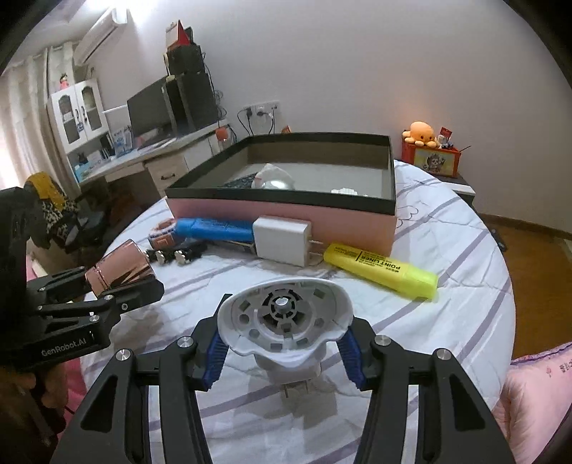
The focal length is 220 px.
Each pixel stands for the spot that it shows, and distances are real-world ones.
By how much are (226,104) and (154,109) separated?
1.760 ft

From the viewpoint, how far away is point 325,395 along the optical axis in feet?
0.350

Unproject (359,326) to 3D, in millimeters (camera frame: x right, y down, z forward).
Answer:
(33, 35, 85)

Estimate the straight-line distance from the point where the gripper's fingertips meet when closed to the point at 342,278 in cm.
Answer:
7.0

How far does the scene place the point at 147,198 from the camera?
80.54 inches

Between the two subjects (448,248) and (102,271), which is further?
(448,248)

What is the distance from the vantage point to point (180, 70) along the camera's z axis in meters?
0.853

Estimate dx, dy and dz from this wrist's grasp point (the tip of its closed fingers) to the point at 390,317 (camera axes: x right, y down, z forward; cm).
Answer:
(7.7, 1.6, 0.9)

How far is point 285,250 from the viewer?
0.645ft

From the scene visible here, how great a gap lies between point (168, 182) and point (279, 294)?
1.226 meters

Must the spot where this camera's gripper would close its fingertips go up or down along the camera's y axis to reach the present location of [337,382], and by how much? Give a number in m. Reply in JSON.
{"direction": "down", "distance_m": 0.047}

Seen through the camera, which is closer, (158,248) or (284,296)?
(284,296)

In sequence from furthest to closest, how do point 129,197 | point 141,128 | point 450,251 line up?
1. point 129,197
2. point 141,128
3. point 450,251

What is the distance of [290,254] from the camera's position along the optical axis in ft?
0.643

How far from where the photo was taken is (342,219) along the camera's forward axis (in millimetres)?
181

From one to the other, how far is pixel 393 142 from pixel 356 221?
4.101 feet

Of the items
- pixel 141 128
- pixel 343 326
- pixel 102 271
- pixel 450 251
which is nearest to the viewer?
pixel 343 326

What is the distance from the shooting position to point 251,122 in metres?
1.257

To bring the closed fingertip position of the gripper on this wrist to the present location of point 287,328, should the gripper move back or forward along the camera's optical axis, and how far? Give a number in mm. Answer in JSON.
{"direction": "back", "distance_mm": 41}

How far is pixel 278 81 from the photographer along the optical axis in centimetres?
104.5

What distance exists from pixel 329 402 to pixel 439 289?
0.124m

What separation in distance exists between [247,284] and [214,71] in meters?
1.506

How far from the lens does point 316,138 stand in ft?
1.191

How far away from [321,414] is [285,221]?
156mm

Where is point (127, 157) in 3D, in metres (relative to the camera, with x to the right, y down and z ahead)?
(-1.103, -0.624, 1.202)

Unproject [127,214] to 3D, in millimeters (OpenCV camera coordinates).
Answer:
(-1672, -322, 1954)

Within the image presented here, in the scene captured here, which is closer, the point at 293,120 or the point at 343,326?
the point at 343,326
